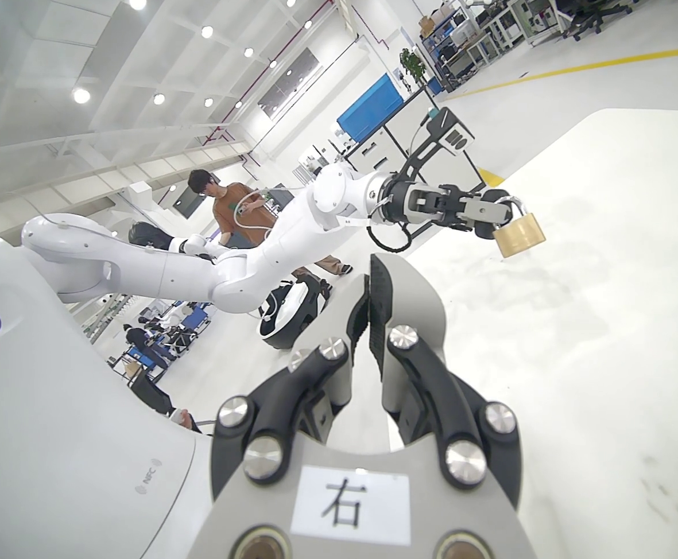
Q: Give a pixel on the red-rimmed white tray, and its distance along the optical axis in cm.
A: not in this picture
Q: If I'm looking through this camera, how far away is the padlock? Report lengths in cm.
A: 27.8 cm
